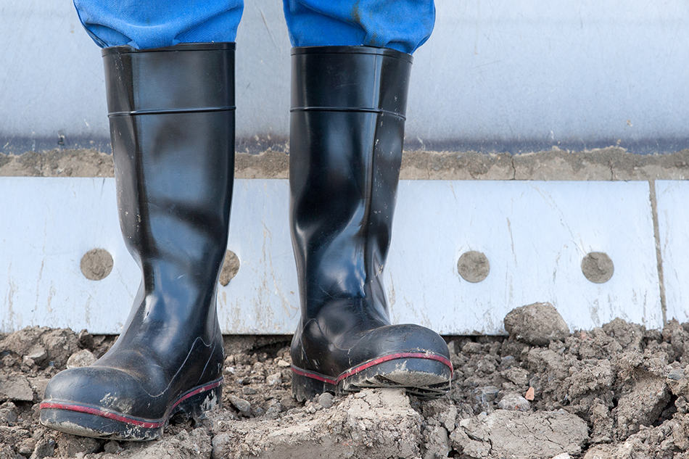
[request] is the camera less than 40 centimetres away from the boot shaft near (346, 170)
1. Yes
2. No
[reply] 2. No
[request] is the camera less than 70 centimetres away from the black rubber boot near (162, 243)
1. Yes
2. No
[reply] 2. No
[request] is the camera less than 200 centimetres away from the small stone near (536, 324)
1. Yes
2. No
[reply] 1. Yes
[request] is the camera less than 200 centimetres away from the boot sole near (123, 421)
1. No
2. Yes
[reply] 2. Yes
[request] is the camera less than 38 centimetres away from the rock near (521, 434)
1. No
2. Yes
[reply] 1. No
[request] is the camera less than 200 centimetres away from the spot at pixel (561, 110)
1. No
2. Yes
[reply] 2. Yes
